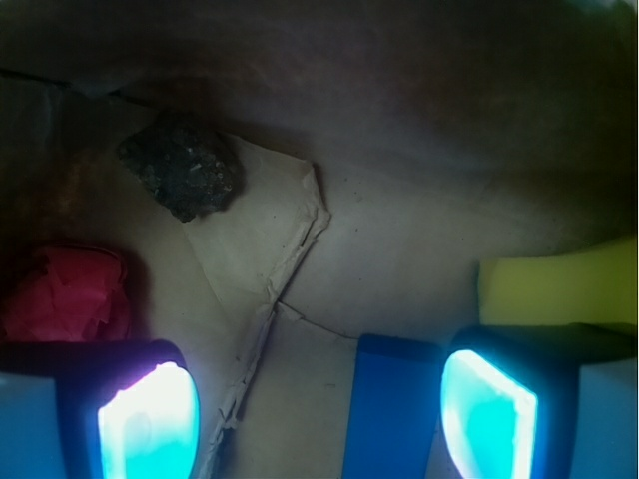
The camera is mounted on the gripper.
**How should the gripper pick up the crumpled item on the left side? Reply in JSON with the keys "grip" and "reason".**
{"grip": "close gently around its sides", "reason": "it looks light and crumpled, so a hard squeeze could crush it"}

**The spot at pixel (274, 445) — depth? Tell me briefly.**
The depth is 0.120 m.

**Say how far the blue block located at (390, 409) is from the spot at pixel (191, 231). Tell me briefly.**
0.092 m or so.

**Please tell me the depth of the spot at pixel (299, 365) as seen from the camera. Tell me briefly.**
The camera is 0.116 m from the spot at pixel (299, 365).

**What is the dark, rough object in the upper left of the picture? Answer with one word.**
Rock

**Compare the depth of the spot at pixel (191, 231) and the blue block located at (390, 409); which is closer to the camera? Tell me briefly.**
Pretty sure it's the blue block located at (390, 409).

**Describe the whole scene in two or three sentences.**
The camera looks down past two brightly lit gripper fingers onto a dim, brownish surface with creased, torn edges that look like paper or cardboard. A dark rough lump, a crumpled red item, a blue rectangular object and a yellow object are spread around it. The top of the view is mostly in shadow.

